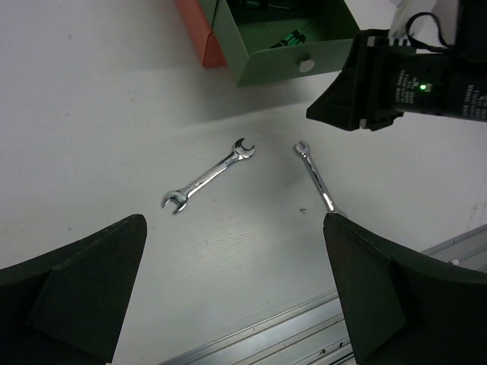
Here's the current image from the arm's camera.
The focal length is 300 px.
Q: From the camera's view, is the gripper positioned to the right of the slanted wrench seen at (x=209, y=173)?
A: yes
Q: To get to the green drawer seen at (x=293, y=47), must the slanted wrench seen at (x=209, y=173) move right or left in the picture?
A: right
Q: In the displayed image, does the green drawer seen at (x=293, y=47) lie down or up relative to the slanted wrench seen at (x=209, y=173)?
A: up
